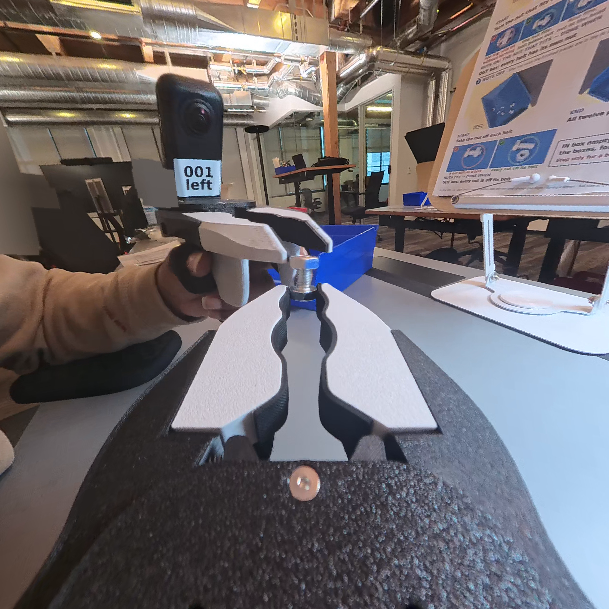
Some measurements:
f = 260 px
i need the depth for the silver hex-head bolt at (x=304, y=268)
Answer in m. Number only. 0.120
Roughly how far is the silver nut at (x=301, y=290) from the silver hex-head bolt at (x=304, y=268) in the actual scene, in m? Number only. 0.011
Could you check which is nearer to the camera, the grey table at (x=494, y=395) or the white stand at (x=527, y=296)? grey table
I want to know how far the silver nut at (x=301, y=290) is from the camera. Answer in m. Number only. 0.124
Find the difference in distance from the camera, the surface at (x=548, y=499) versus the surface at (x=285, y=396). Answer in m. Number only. 0.090
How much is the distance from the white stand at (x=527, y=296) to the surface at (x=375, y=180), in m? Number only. 4.250
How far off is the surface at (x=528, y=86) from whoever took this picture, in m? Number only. 0.320
